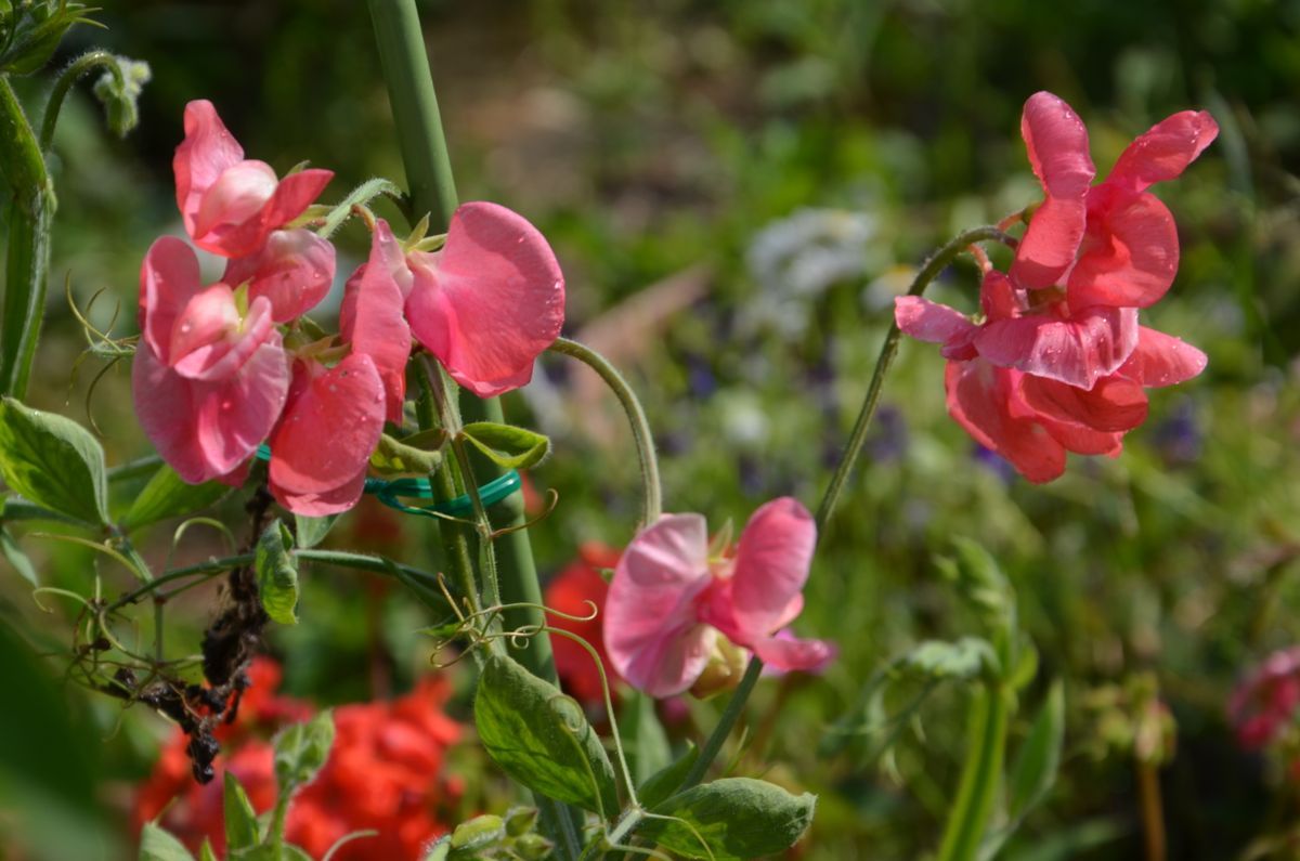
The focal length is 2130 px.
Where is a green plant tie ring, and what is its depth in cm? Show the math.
Pixel: (427, 492)
Edge pixels: (258, 458), (518, 490)
Size in the image = sqrt((518 - 258)^2 + (490 - 458)^2) = 262 px
Real size ≈ 4.8 cm
Distance from the camera = focal length * real size / size in the image = 2130 * 4.8 / 262 = 39.0 cm
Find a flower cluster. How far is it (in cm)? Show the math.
Pixel: (261, 343)
Edge pixels: (141, 340), (561, 301)
Size in the image = sqrt((561 - 141)^2 + (340 - 301)^2) = 422 px
Real size ≈ 6.7 cm
Distance from the camera = focal length * real size / size in the image = 2130 * 6.7 / 422 = 33.8 cm
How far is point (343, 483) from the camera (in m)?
0.34
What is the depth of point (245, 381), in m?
0.33
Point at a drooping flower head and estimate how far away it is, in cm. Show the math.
Pixel: (1071, 301)
Edge pixels: (1012, 461), (1178, 114)
Size in the image = sqrt((1178 - 1012)^2 + (461 - 114)^2) = 385 px
Real size ≈ 6.5 cm
Distance from the camera = focal length * real size / size in the image = 2130 * 6.5 / 385 = 36.0 cm
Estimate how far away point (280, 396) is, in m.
0.33
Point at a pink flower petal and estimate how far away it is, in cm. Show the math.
Pixel: (381, 316)
Edge pixels: (376, 225), (389, 420)
Size in the image = sqrt((389 - 376)^2 + (420 - 225)^2) = 195 px
Real size ≈ 3.1 cm
Distance from the camera = focal length * real size / size in the image = 2130 * 3.1 / 195 = 33.9 cm
